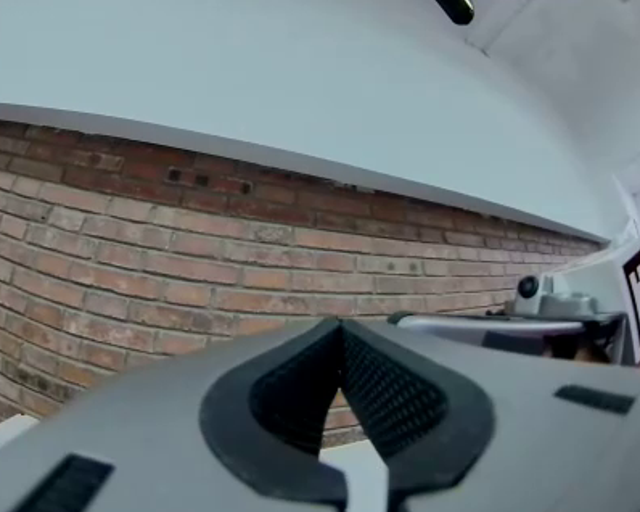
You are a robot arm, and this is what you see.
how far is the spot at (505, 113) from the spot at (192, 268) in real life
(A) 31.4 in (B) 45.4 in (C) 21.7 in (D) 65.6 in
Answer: (D) 65.6 in
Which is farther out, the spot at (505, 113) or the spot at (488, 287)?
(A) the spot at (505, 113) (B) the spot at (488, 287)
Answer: (A) the spot at (505, 113)
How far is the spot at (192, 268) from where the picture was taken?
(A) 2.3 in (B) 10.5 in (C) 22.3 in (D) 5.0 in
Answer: (C) 22.3 in
